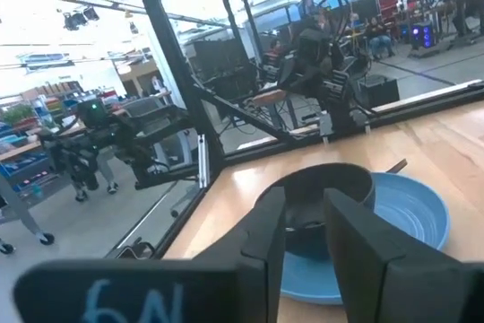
L/R offset to the bowl @ [347, 178]: 0.08 metres right
the bowl @ [347, 178] depth: 0.40 metres
